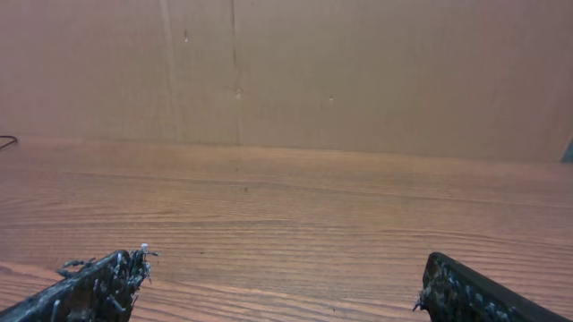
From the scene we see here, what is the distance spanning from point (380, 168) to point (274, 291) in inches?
13.25

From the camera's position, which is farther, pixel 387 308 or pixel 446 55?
pixel 446 55

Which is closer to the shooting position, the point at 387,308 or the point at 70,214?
the point at 387,308

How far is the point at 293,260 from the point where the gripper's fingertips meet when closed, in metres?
0.26

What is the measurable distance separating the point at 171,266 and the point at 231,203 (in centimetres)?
13.5

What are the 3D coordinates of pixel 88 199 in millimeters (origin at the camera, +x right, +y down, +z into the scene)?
(-307, 64, 452)

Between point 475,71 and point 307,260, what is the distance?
475 millimetres

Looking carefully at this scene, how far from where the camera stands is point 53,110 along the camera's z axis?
674 mm

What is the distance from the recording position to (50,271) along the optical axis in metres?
0.32

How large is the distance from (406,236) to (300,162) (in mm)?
253

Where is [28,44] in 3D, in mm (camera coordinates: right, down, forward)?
(-547, -246, 616)

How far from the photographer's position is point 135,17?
568 mm

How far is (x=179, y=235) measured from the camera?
37.8 centimetres

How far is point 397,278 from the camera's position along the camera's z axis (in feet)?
1.03

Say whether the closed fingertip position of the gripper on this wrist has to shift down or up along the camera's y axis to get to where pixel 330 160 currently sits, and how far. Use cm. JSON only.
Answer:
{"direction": "up", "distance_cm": 3.3}

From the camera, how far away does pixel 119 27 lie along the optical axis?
0.58m

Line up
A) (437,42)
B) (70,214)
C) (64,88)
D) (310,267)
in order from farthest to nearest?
(64,88), (437,42), (70,214), (310,267)

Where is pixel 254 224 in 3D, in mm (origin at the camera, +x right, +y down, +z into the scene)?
(-40, 90, 398)

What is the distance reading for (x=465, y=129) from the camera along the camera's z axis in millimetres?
579

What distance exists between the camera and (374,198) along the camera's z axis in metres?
0.46

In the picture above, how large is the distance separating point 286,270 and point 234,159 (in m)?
0.30

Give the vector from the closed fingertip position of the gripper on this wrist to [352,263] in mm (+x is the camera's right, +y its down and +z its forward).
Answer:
(78, 85, 239)

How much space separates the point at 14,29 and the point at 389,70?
2.542 ft

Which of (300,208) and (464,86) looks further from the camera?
(464,86)

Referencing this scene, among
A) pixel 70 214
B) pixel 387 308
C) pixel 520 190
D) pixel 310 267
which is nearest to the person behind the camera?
pixel 387 308

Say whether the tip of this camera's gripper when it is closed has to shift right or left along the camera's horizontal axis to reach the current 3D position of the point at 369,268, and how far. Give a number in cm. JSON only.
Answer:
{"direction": "right", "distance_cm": 9.6}

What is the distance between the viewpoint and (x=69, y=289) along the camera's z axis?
0.211ft
